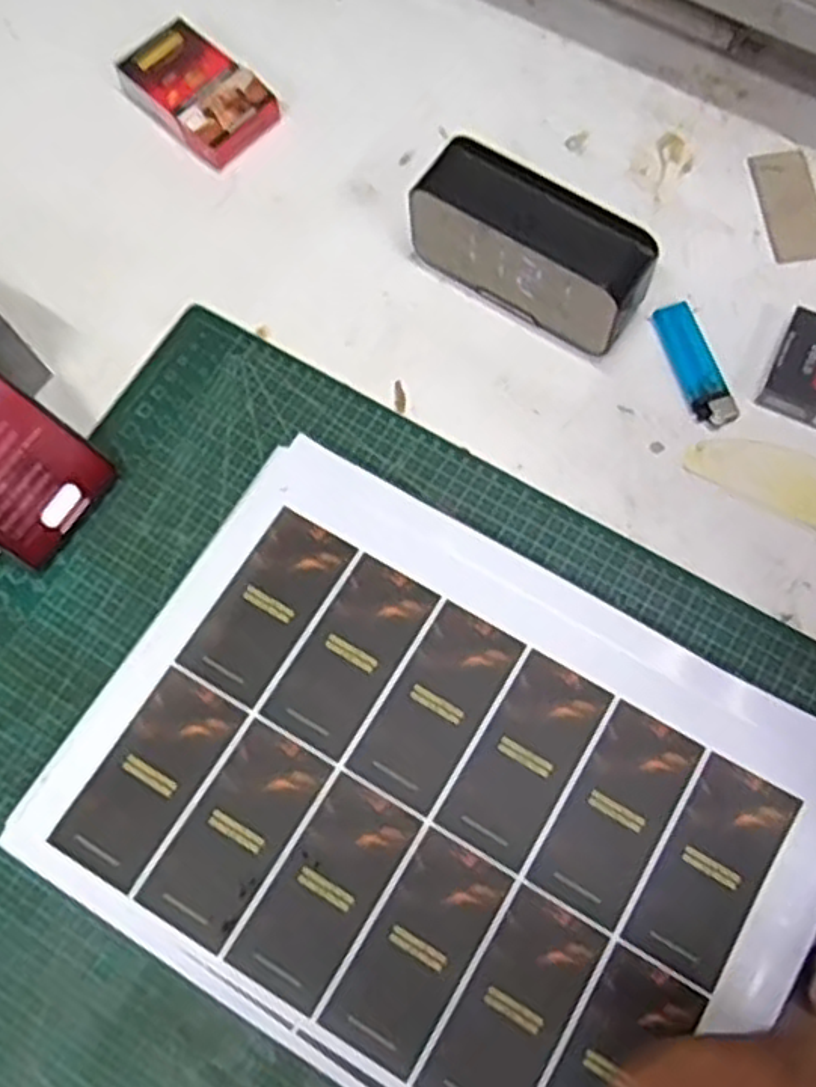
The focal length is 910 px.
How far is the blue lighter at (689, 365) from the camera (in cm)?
53.9
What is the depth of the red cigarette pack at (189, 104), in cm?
58.9
